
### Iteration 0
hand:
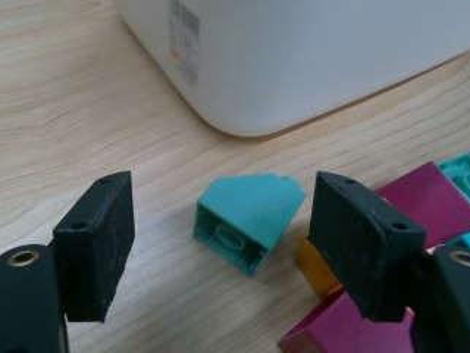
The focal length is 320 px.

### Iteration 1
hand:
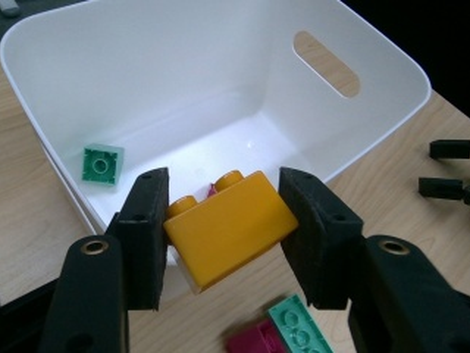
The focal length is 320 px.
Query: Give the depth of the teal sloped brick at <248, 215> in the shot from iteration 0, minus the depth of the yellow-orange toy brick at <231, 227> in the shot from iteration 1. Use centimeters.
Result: 2.5 cm
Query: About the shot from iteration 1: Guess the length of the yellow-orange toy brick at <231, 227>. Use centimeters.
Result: 3.3 cm
